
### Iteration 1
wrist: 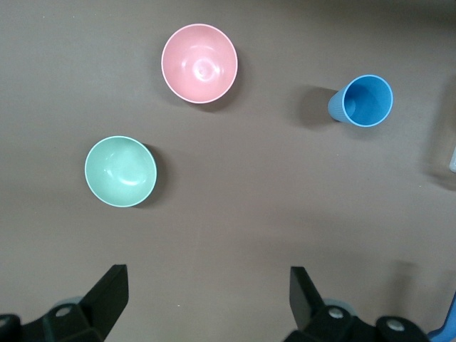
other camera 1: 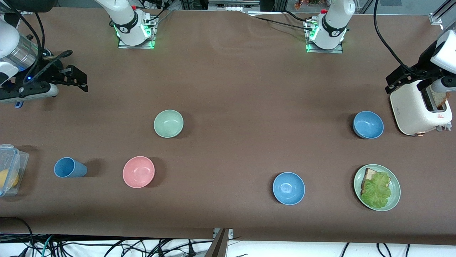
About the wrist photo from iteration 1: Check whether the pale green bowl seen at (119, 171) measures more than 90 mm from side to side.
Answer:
Yes.

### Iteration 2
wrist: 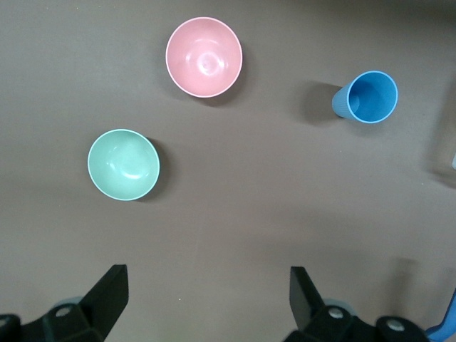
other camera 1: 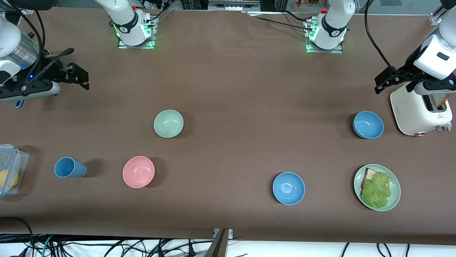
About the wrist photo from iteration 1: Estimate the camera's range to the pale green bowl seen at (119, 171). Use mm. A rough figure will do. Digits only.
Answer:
558
